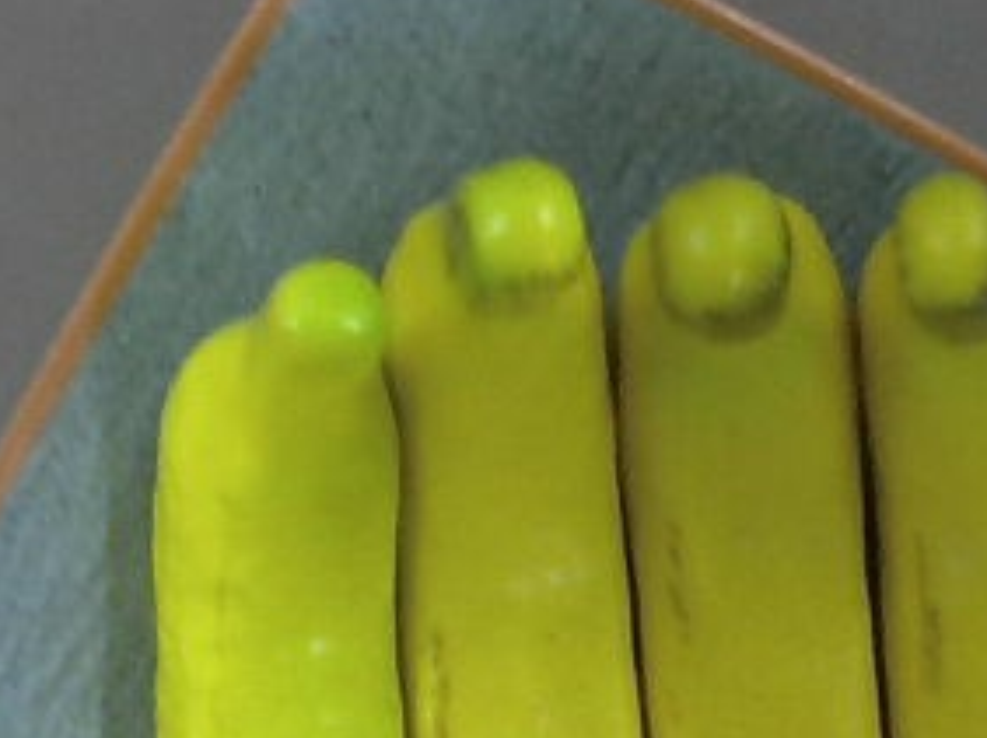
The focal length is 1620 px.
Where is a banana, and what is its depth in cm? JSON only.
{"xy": [740, 407], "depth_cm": 21.2}
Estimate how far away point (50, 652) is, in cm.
22.8
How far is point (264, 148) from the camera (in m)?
0.233
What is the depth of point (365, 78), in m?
0.235
